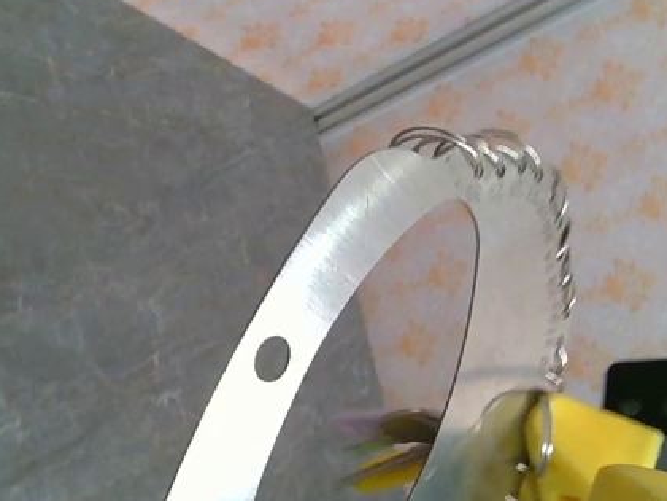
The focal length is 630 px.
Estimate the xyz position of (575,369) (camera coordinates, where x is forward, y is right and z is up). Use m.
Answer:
(0.715, 0.266, -0.132)

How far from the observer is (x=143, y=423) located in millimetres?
426

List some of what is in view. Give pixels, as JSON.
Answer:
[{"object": "keyring", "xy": [300, 307]}]

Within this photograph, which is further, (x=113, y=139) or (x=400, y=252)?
(x=400, y=252)

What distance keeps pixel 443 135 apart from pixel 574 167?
0.652 metres

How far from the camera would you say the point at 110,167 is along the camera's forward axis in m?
0.482

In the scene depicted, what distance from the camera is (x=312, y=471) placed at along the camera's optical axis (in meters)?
0.580

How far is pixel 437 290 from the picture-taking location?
0.806 meters

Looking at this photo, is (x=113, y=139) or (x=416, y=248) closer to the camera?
(x=113, y=139)

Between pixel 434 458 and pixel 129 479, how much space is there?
1.005ft

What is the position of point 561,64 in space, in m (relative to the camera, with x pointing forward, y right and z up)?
(0.768, 0.267, 0.219)

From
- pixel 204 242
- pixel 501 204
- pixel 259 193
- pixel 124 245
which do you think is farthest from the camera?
pixel 259 193

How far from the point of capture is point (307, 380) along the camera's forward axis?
623 mm

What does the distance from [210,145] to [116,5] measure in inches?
6.06

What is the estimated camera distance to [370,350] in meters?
0.764

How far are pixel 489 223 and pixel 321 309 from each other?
0.061 m

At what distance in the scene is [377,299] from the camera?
2.768 feet

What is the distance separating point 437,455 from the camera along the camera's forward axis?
0.160 meters
